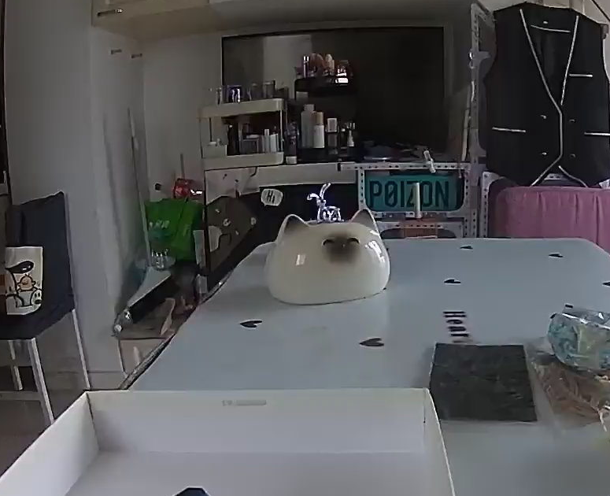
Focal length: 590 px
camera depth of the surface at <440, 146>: 2.5 m
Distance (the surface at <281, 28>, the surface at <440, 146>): 0.9 m
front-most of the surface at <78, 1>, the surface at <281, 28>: The surface at <78, 1>
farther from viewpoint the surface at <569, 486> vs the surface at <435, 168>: The surface at <435, 168>
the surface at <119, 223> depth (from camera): 2.4 m
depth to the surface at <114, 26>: 2.2 m
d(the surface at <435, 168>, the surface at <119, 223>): 1.3 m
